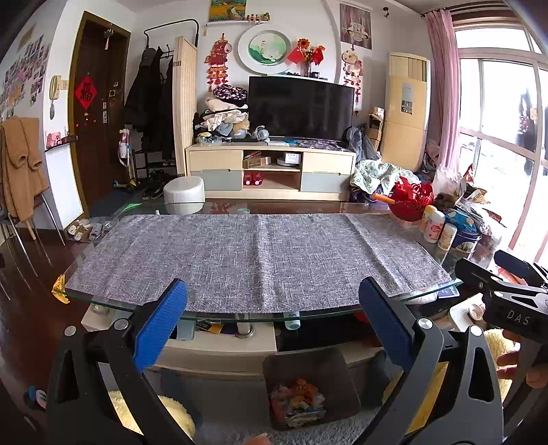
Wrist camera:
1. Is the camera more than 0.8 m away from pixel (118, 168)? Return a boolean.
true
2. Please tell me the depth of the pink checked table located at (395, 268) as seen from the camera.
I can't tell, because I don't see any pink checked table.
3. Any table in view? Return a boolean.
true
4. How far is pixel (258, 113) from me, looking through this camera?
1.85 m
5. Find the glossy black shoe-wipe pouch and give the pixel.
I can't find the glossy black shoe-wipe pouch in this picture.
6. How far from the camera would you say the floor bin located at (308, 368) is?
0.46 m
